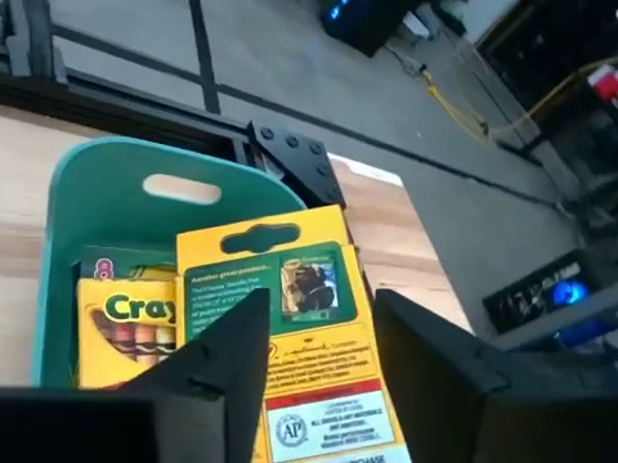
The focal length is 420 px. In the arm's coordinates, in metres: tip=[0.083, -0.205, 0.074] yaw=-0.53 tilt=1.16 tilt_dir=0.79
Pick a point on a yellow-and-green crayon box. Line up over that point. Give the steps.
Yellow-and-green crayon box: at (122, 337)
Going straight down, the gripper lands at: (190, 415)
Gap right in the image ≈ -0.040 m
Gap up in the image ≈ 0.008 m
Image right, in the arm's axes = (cos(yaw), sin(yaw)) = (cos(-0.53), sin(-0.53)) = (0.863, -0.506)
Image up, in the arm's axes = (-sin(yaw), cos(yaw)) = (0.506, 0.863)
Move = gap right × image right + gap up × image up = -0.040 × (0.863, -0.506) + 0.008 × (0.506, 0.863) = (-0.030, 0.027) m
Goal = tip + move = (0.083, -0.205) + (-0.030, 0.027) = (0.053, -0.178) m
Distance to move = √((-0.030)² + 0.027²) = 0.040 m
Already lined up (within 0.02 m)? 0.040 ≥ 0.02, so no
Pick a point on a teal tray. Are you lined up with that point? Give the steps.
Teal tray: at (104, 181)
Going straight down, the gripper lands at: (190, 415)
Gap right in the image ≈ -0.063 m
Gap up in the image ≈ 0.059 m
Image right, in the arm's axes = (cos(yaw), sin(yaw)) = (cos(-0.53), sin(-0.53)) = (0.863, -0.506)
Image up, in the arm's axes = (-sin(yaw), cos(yaw)) = (0.506, 0.863)
Move = gap right × image right + gap up × image up = -0.063 × (0.863, -0.506) + 0.059 × (0.506, 0.863) = (-0.025, 0.083) m
Goal = tip + move = (0.083, -0.205) + (-0.025, 0.083) = (0.058, -0.122) m
Distance to move = √((-0.025)² + 0.083²) = 0.087 m
Lined up (within 0.02 m)? 0.087 ≥ 0.02, so no
